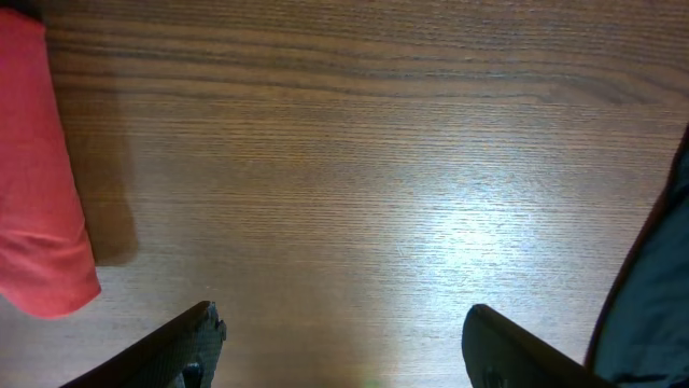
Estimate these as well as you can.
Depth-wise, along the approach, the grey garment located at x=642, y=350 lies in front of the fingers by 0.140m.
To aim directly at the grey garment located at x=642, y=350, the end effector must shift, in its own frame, down.
